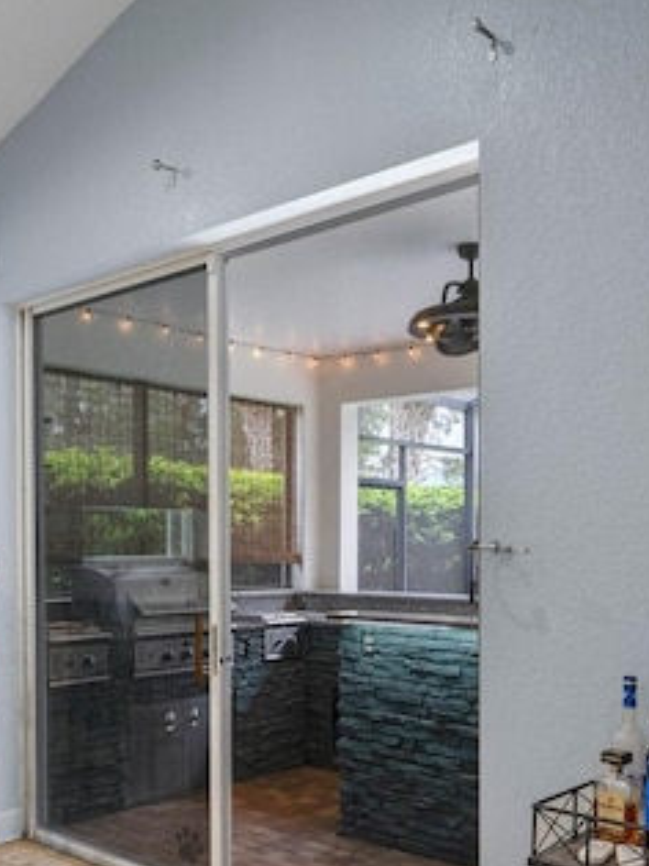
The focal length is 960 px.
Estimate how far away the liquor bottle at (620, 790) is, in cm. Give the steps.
Endpoints: (617, 747), (617, 844)
True span ≈ 20.4 cm
Apparent span = 844 − 747 = 97 px
Distance from the camera = focal length × true span / apparent span = 960 × 20.4 / 97 = 201.9 cm
